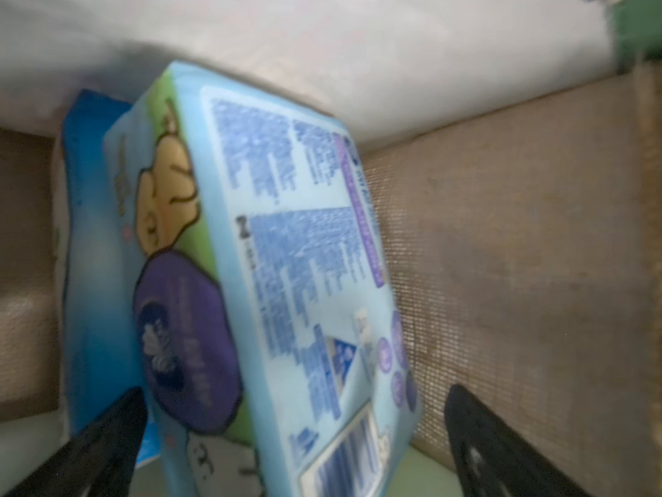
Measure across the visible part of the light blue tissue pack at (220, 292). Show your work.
True span ≈ 10.4 cm
Edges: (131, 312), (382, 256)
Apparent span = √((382 − 131)² + (312 − 256)²) = 257 px
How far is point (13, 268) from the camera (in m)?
0.142
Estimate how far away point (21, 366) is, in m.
0.137
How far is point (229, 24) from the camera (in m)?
0.081
